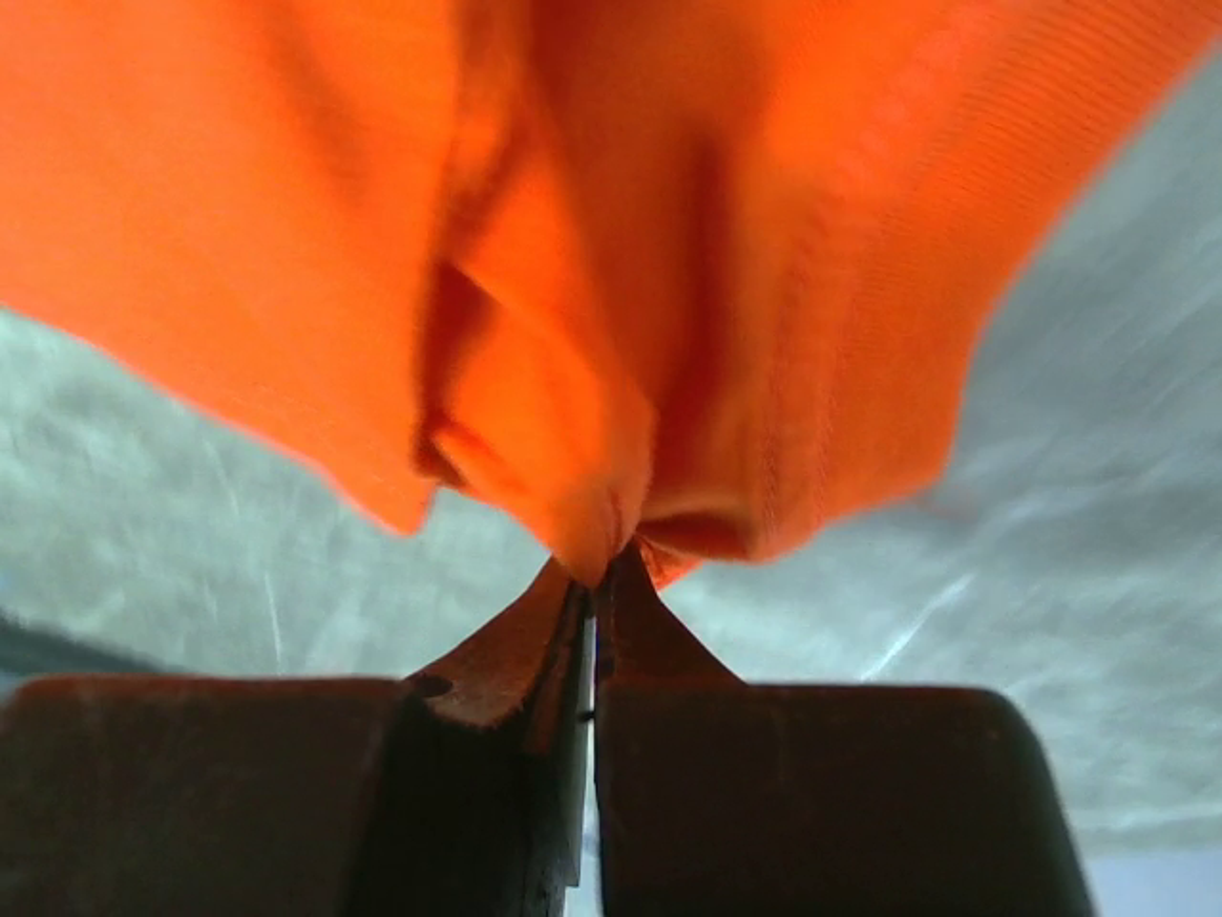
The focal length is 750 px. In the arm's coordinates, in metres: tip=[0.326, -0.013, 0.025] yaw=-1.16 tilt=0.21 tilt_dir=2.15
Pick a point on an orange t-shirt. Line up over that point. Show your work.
Orange t-shirt: pixel (631, 268)
Going straight down, the gripper lands at: (612, 500)
Gap right in the picture ≈ 0.005 m
Gap up in the picture ≈ 0.062 m
Picture right, in the arm's axes = (cos(yaw), sin(yaw)) = (cos(-1.16), sin(-1.16)) = (0.399, -0.917)
Picture up, in the arm's axes = (-sin(yaw), cos(yaw)) = (0.917, 0.399)
Move = gap right * picture right + gap up * picture up = 0.005 * (0.399, -0.917) + 0.062 * (0.917, 0.399) = (0.059, 0.020) m
Target = tip + move = (0.326, -0.013) + (0.059, 0.020) = (0.385, 0.007) m
Length of the move = sqrt(0.059^2 + 0.020^2) = 0.062 m
Lined up before moving (within 0.02 m)? 0.062 >= 0.02, so no
